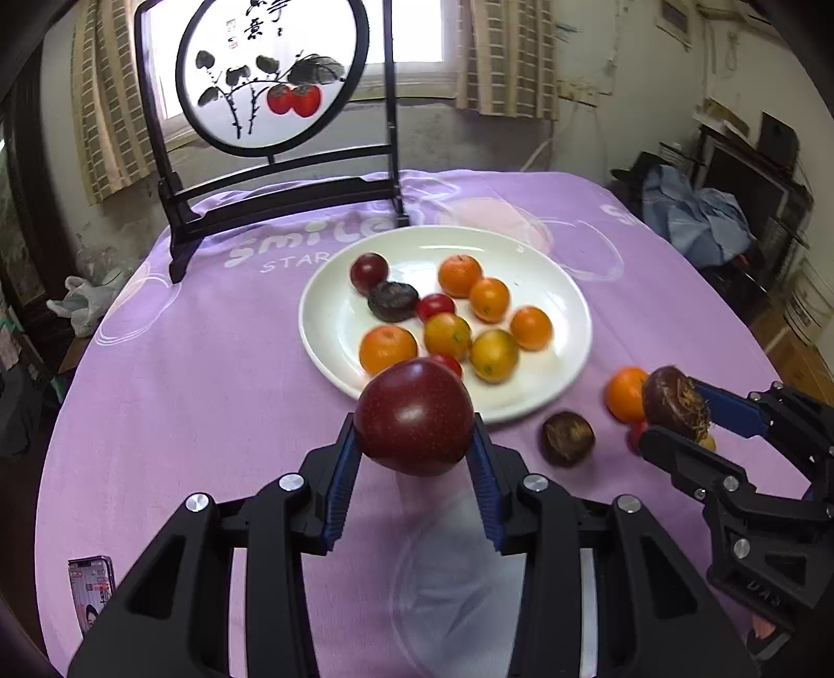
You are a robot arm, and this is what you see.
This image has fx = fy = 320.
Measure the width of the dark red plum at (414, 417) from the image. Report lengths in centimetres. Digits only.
4.0
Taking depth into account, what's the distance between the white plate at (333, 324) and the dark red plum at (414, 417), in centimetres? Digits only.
20.3
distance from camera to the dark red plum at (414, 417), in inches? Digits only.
3.8
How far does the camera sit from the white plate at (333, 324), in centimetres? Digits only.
28.3
